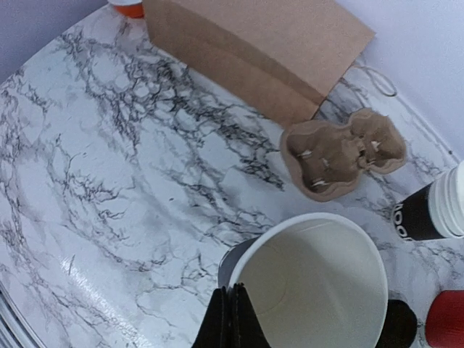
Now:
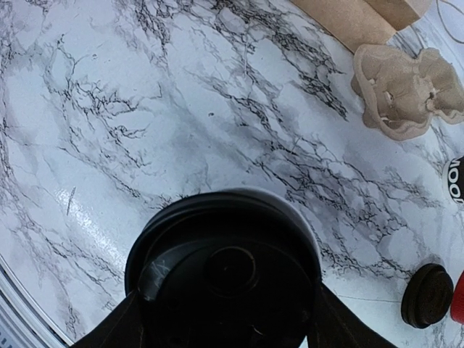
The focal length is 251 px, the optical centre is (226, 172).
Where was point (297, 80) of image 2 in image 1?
[238, 164]
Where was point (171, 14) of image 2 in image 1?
[140, 119]
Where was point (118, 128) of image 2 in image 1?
[104, 211]
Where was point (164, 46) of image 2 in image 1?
[135, 146]
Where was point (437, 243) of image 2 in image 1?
[394, 281]
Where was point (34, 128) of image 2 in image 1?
[42, 208]
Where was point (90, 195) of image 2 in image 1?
[86, 260]
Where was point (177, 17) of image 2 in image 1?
[144, 121]
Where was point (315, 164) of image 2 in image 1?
[255, 230]
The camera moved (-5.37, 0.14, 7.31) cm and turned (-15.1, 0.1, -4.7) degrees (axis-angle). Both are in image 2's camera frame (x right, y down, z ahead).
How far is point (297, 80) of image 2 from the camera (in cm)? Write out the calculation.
Same point in image 1: (238, 164)
Lens distortion: too large to triangulate
Estimated depth ≈ 24.2 cm
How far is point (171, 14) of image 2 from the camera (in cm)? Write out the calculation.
Same point in image 1: (140, 119)
Lens distortion: too large to triangulate
Estimated depth ≈ 23.5 cm
